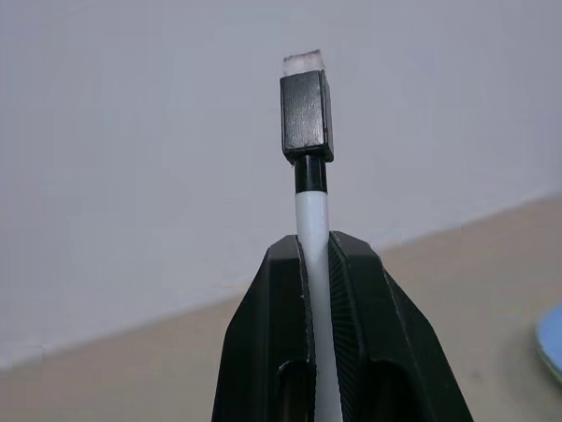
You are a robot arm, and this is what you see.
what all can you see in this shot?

A black gripper holding a white stick with a black block near its tip, a blue rounded object at the right edge, a beige surface and a pale wall.

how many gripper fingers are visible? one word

Two

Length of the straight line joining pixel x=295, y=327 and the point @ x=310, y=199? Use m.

0.043

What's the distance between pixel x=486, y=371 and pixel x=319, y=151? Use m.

0.332

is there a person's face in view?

No, there's no face in view.

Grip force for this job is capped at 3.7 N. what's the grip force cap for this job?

The grip force cap is 3.7 N.

